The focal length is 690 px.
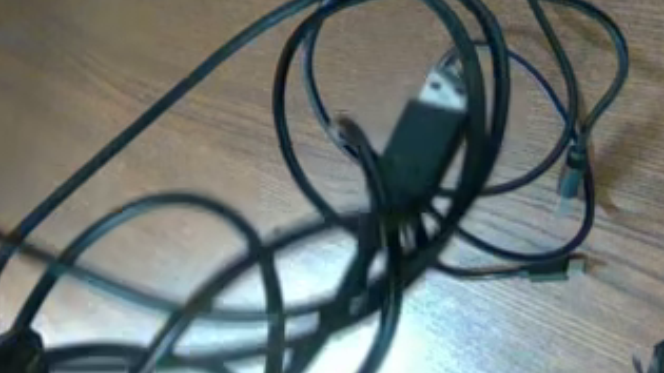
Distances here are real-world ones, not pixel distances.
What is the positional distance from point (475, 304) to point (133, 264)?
0.32 metres

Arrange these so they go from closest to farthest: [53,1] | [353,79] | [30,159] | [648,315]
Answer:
[648,315]
[353,79]
[53,1]
[30,159]

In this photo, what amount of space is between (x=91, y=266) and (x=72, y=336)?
0.08 meters

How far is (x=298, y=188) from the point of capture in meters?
0.40

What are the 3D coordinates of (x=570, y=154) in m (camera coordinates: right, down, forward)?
(0.096, -0.013, 0.274)

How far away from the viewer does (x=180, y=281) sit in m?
0.50

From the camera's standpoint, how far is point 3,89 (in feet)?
2.40

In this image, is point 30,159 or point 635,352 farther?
point 30,159

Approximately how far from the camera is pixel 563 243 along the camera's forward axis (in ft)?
0.92

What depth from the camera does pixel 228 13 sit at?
0.43 meters

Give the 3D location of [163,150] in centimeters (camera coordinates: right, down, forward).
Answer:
(-12.3, -2.7, 50.3)

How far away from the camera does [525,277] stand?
295 mm

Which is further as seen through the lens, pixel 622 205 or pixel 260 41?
pixel 260 41

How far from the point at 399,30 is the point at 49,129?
0.44 meters

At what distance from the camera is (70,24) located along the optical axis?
1.976ft

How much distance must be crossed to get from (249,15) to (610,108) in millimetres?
235

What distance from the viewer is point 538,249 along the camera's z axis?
11.42 inches

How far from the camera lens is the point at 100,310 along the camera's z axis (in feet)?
1.95

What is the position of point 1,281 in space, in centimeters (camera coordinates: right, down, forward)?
(-35.9, 10.1, 76.5)

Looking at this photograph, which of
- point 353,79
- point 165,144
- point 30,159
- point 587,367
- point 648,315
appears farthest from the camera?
point 30,159

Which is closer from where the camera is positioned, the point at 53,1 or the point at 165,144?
the point at 165,144

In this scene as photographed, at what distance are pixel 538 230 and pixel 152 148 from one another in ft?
1.04
